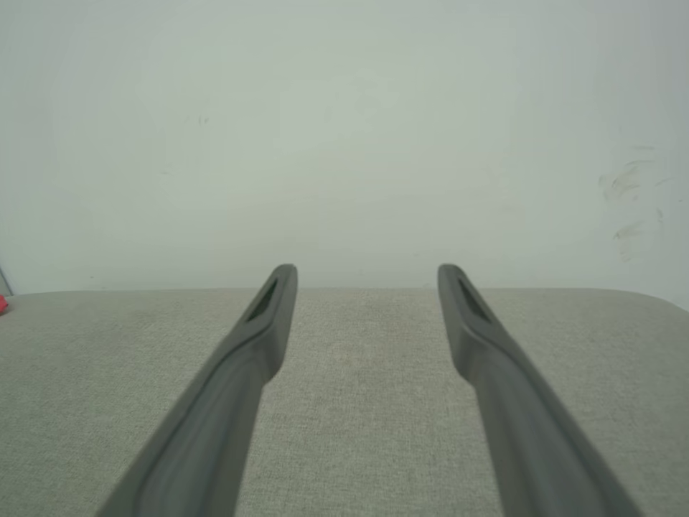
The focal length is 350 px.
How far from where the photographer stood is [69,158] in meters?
0.727

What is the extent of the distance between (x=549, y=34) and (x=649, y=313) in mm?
426

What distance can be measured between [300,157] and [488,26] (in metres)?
0.368

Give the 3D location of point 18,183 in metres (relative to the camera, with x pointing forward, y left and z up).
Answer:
(0.775, 0.721, 0.166)

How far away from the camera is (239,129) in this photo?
641mm

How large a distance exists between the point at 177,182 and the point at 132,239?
185 mm

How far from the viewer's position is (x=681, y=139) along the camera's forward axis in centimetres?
51.3

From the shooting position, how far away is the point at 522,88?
53.3cm

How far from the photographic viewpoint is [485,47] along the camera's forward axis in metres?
0.523

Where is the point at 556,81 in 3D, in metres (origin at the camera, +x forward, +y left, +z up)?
(0.521, -0.333, 0.279)

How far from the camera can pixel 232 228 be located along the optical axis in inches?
28.34

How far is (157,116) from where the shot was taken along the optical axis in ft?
2.166

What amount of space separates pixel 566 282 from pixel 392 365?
48.1cm

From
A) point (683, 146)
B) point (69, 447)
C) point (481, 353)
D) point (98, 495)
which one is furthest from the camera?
point (683, 146)

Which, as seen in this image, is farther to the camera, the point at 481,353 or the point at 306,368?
the point at 306,368

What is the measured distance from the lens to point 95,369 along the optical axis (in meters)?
0.365

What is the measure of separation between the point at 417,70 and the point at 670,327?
1.620 ft

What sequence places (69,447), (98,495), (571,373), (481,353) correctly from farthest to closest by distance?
1. (571,373)
2. (69,447)
3. (98,495)
4. (481,353)

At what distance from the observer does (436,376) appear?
0.313 m

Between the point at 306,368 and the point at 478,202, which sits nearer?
the point at 306,368

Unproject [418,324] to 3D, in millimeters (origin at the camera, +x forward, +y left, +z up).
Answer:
(395, -84, -75)

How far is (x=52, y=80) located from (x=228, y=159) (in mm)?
379
